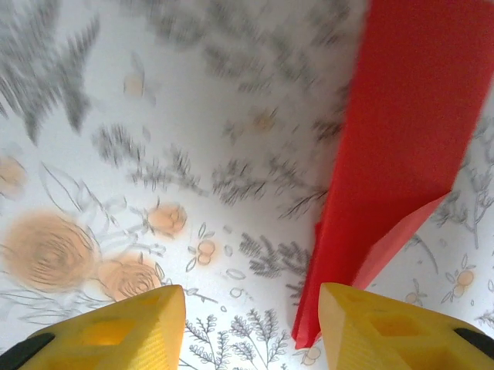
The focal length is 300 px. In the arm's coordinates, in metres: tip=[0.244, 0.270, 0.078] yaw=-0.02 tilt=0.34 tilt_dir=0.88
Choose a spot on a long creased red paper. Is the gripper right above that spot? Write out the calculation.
Long creased red paper: at (426, 62)
Spot straight below the gripper: (222, 229)
Gap right in the image ≈ 0.116 m
Gap up in the image ≈ 0.088 m
Image right, in the arm's axes = (cos(yaw), sin(yaw)) = (cos(-0.02), sin(-0.02)) = (1.000, -0.020)
Image up, in the arm's axes = (-sin(yaw), cos(yaw)) = (0.020, 1.000)
Move = gap right × image right + gap up × image up = 0.116 × (1.000, -0.020) + 0.088 × (0.020, 1.000) = (0.118, 0.086) m
Goal = tip + move = (0.244, 0.270) + (0.118, 0.086) = (0.362, 0.356) m
Length of the move = √(0.118² + 0.086²) = 0.146 m
Lined up (within 0.02 m)? 0.146 ≥ 0.02, so no
